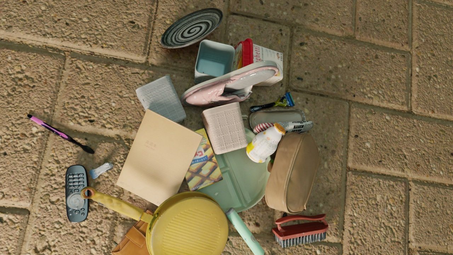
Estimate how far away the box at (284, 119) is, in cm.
86.9
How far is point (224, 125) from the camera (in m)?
0.76
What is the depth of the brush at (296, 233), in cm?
83.9
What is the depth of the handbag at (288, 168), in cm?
83.5
